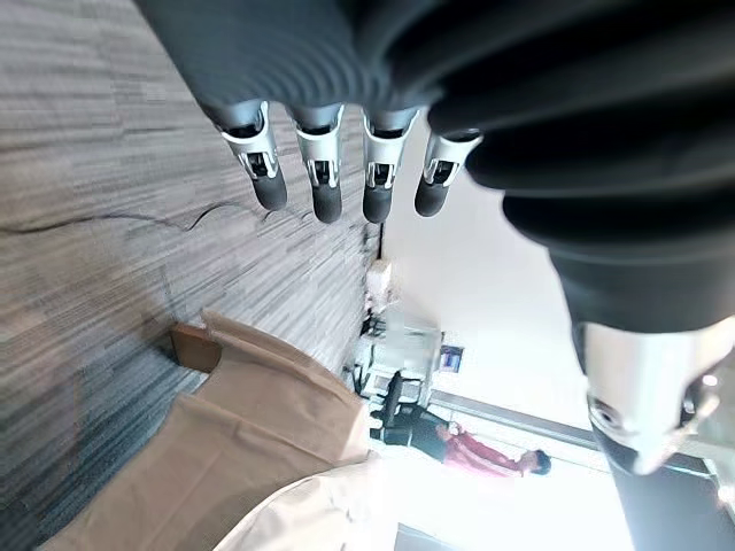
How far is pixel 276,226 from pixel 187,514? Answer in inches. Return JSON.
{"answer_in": 34.3}
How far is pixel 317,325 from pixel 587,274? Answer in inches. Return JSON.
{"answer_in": 67.5}
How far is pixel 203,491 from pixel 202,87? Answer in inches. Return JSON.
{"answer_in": 22.5}
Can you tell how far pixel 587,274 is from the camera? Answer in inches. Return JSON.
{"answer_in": 3.8}
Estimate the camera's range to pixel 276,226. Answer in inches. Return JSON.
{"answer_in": 46.3}
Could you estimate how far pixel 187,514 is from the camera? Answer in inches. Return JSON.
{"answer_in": 18.9}
